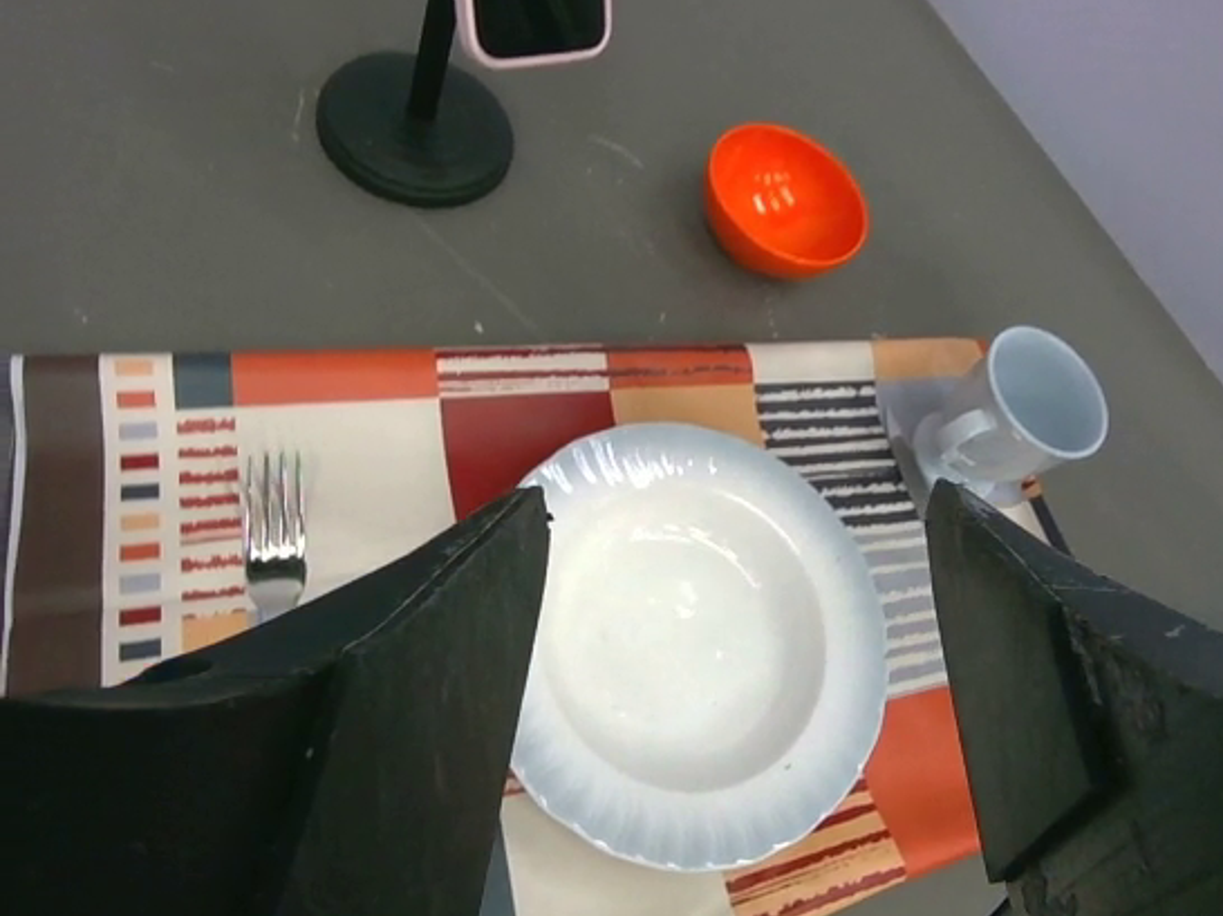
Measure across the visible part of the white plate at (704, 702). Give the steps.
Real size ≈ 20.7 cm
Edges: (693, 870), (711, 432)
Size in pixels = √((711 − 693)² + (870 − 432)²) = 438 px
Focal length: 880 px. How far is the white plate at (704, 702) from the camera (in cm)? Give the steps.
Distance = focal length × real size / size in pixels = 880 × 20.7 / 438 = 41.6 cm
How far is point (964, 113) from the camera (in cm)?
80.1
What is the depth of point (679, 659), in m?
0.429
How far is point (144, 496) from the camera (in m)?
0.376
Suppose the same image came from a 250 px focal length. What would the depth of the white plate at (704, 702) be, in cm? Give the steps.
Distance = focal length × real size / size in pixels = 250 × 20.7 / 438 = 11.8 cm
